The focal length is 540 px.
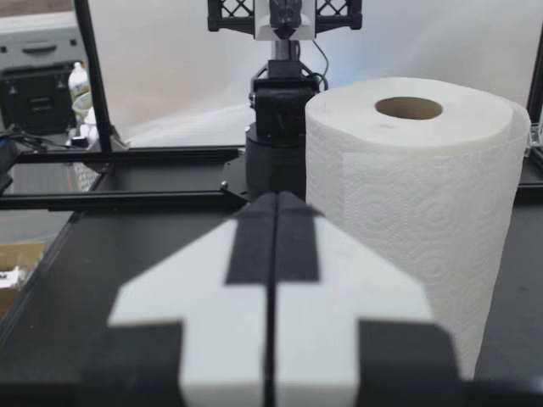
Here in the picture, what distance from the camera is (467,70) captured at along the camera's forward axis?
1.001m

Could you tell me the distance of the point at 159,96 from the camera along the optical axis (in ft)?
3.396

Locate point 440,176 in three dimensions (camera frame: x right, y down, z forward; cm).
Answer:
(9.7, -2.0, 30.7)

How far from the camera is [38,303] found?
621 mm

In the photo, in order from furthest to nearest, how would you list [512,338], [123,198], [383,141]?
[123,198] > [512,338] > [383,141]

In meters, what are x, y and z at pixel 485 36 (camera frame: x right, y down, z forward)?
(0.390, -0.316, 0.971)

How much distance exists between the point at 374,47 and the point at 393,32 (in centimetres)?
4.0

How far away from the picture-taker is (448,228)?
32.4 cm

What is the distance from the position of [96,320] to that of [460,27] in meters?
0.789

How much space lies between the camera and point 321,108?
1.220 ft

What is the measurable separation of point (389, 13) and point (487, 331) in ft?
2.020

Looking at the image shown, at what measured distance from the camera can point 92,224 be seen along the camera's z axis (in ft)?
2.584

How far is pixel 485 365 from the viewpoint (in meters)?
0.523

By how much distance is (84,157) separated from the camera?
986mm

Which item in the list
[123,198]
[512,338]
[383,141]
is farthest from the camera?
[123,198]

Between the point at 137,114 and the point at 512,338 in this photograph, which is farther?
the point at 137,114

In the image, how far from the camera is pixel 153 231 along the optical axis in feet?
2.513

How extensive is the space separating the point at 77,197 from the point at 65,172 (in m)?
0.166

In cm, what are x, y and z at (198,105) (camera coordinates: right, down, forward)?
(-13.7, -20.7, 105.6)

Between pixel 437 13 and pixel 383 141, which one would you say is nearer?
pixel 383 141

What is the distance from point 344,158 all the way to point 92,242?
1.676 ft

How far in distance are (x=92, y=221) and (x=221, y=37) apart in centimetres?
42.2
